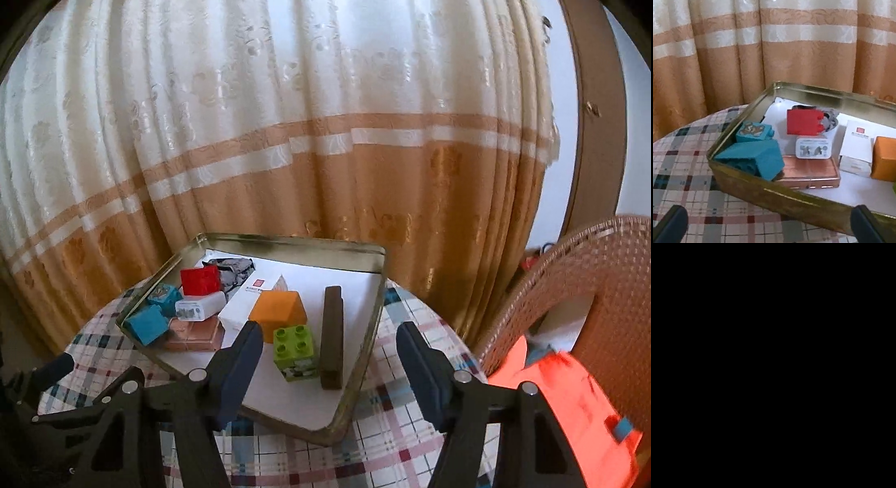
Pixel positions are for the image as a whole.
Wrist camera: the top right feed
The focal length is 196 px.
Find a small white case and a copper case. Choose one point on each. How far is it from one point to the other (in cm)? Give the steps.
Small white case: at (813, 148), depth ≈ 20.7 cm
Copper case: at (809, 174), depth ≈ 21.0 cm
Gap across the image ≈ 2.7 cm
Depth gap = 21.0 - 20.7 = 0.3 cm
Total distance = √(gap across the image² + depth gap²) = √(2.7² + 0.3²) = 2.7 cm
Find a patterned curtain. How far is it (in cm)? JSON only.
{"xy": [742, 28], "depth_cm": 31.4}
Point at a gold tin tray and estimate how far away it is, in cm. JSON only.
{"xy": [826, 214], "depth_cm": 16.5}
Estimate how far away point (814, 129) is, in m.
0.238
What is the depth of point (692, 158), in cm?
26.9
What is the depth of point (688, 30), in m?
0.303
